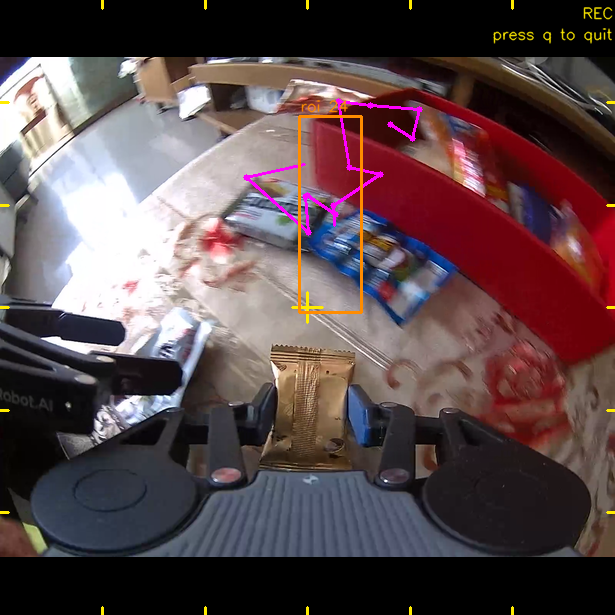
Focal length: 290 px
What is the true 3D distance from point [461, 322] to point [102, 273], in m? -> As the crow flies, point [461, 322] to point [102, 273] is 0.31 m.
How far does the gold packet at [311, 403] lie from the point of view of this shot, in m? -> From the viewpoint of this photo, the gold packet at [311, 403] is 0.14 m away.
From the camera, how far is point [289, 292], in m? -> The depth of point [289, 292] is 0.20 m.
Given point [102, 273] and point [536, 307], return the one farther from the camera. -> Measured from the camera, the farther of point [102, 273] and point [536, 307] is point [102, 273].
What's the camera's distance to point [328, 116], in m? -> Judging by eye, point [328, 116] is 0.19 m from the camera.
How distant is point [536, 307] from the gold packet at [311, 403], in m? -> A string stretched from the gold packet at [311, 403] to point [536, 307] would measure 0.17 m.
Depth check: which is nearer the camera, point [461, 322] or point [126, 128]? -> Comparing point [461, 322] with point [126, 128], the nearer to the camera is point [461, 322].
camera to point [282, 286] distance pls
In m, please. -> Point [282, 286] lies at roughly 0.20 m from the camera.
